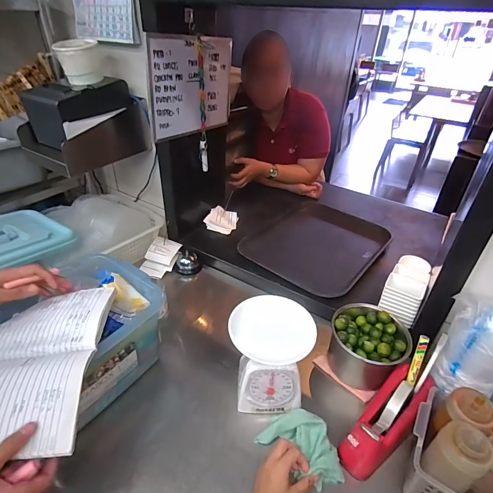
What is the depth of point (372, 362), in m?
0.633
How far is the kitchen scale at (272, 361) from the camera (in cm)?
63.6
